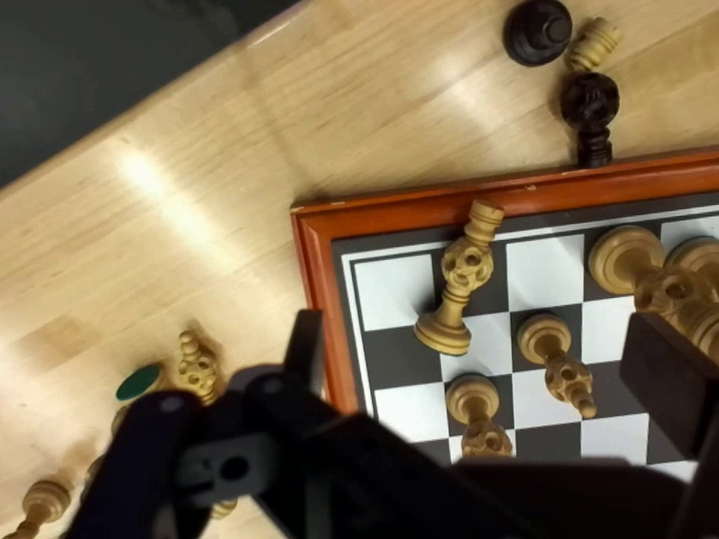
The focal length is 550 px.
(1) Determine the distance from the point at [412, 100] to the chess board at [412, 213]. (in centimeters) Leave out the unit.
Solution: 5.6
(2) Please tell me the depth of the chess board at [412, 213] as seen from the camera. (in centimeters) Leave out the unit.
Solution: 27.8
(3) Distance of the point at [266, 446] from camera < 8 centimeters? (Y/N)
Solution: N
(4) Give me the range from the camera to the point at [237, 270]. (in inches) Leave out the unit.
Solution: 12.1
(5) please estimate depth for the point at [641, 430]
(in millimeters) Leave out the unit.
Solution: 317
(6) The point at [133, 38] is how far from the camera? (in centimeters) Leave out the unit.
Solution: 106.9
